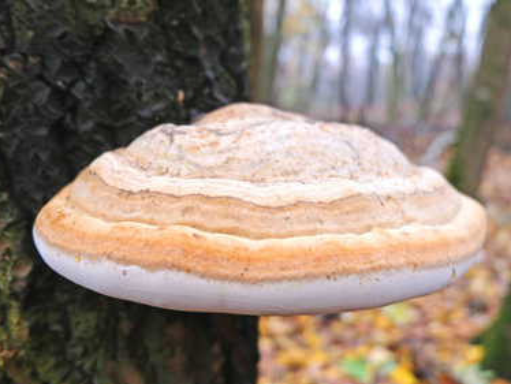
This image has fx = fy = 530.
From the viewpoint of this photo, the shelf mushroom at (260, 219) is 0.255 m away.
Based on the photo, the length of the shelf mushroom at (260, 219) is estimated at 0.215 m.
